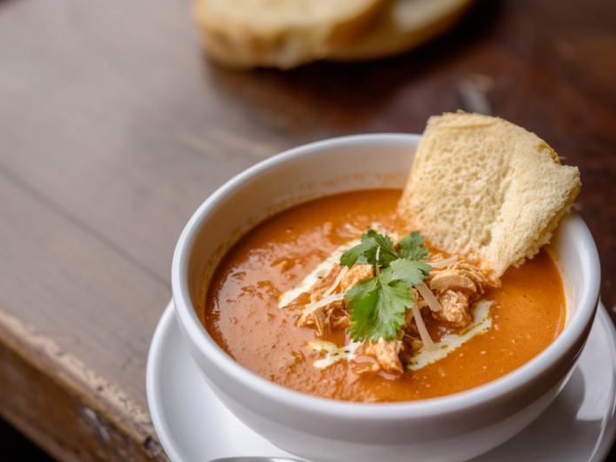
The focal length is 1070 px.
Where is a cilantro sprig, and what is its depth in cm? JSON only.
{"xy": [385, 284], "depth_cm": 35.4}
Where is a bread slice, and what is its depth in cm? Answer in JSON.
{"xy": [486, 190], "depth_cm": 39.7}
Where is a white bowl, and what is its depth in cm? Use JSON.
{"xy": [358, 421], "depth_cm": 31.3}
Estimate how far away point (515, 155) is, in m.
0.386
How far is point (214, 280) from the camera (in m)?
0.392
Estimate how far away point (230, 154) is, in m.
0.529
